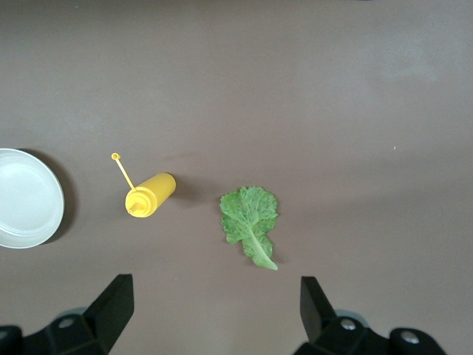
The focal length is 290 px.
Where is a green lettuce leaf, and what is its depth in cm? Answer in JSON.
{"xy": [250, 219], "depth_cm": 55.0}
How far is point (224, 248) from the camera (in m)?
0.58
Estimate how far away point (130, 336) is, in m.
0.62
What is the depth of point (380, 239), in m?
0.58
